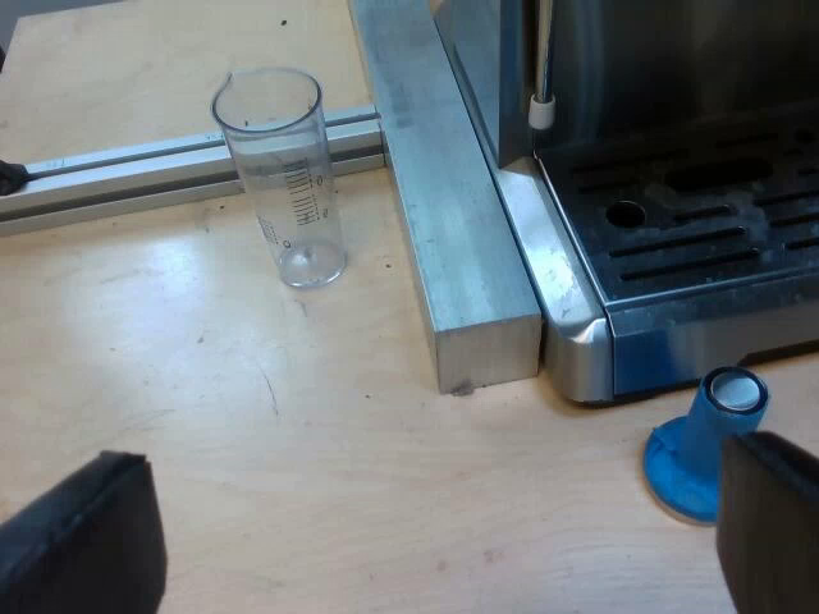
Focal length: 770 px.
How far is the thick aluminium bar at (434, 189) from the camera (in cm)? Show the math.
Physical size ≈ 5.1 cm
Edges: (400, 198), (491, 177)
Apparent size = √((491 - 400)² + (198 - 177)²) = 93 px
Depth = focal length · physical size / apparent size = 770 · 5.1 / 93 = 42.2 cm
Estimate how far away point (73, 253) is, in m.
0.484
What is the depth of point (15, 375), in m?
0.426
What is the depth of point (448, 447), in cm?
37.7
